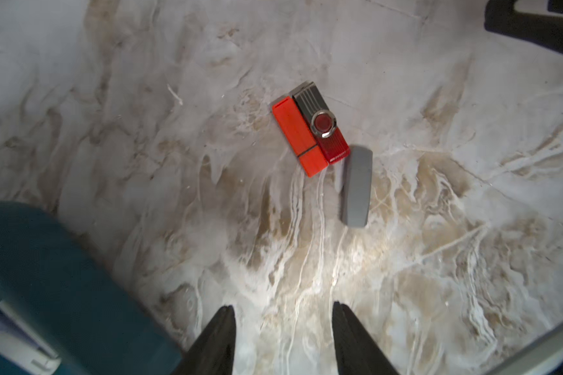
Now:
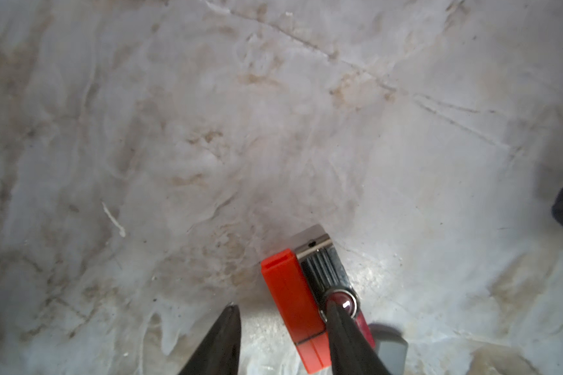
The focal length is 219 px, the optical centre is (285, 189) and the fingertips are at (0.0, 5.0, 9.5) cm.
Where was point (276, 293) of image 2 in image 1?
[282, 124]
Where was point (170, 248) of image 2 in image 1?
[212, 109]
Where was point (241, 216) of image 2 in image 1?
[256, 82]
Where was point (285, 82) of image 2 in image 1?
out of view
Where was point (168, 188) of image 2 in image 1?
[208, 69]
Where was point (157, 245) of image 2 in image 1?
[204, 108]
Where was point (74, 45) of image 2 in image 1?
out of view
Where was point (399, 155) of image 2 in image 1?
[351, 31]
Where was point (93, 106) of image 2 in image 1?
[157, 21]
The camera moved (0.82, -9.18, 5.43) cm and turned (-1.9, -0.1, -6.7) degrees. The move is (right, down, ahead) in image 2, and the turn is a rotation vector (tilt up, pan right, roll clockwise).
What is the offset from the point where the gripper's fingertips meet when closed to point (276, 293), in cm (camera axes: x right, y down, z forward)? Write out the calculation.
In image 1: (282, 124)
Lens distortion: small
With the camera's turn undone = (282, 124) rotated by (1.9, 0.1, 6.7) degrees = (290, 116)
Disparity in y = 116 − 293 = -177 px
Pixels from centre = 116 − 189 = -73 px
Depth = (focal length × move down − pixels from centre × move ahead) ÷ disparity = (219 × (-9.18) − (-73) × 5.43) ÷ (-177) = (-2010.42 − (-396.39)) ÷ (-177) = -1614.03 ÷ (-177) = 9.1 cm
Right of the camera ≈ -0.4 cm
Down from the camera ≈ 4.1 cm
Offset = (right, down, depth) − fingertips = (-0.4, 4.1, 9.1) − (0.0, 5.0, 9.5) = (-0.4, -0.9, -0.4) cm
Is that point where the fingertips would close? maybe
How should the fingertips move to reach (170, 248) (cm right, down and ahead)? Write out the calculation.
In image 1: (212, 109)
Lens distortion: small
With the camera's turn undone = (212, 109) rotated by (1.9, 0.1, 6.7) degrees = (222, 93)
Disparity in y = 93 − 248 = -155 px
Pixels from centre = 93 − 189 = -96 px
Depth = (focal length × move down − pixels from centre × move ahead) ÷ disparity = (219 × (-9.18) − (-96) × 5.43) ÷ (-155) = (-2010.42 − (-521.28)) ÷ (-155) = -1489.14 ÷ (-155) = 9.6 cm
Right of the camera ≈ -5.1 cm
Down from the camera ≈ 2.4 cm
Offset = (right, down, depth) − fingertips = (-5.1, 2.4, 9.6) − (0.0, 5.0, 9.5) = (-5.1, -2.6, 0.1) cm
Is that point where the fingertips would close? no
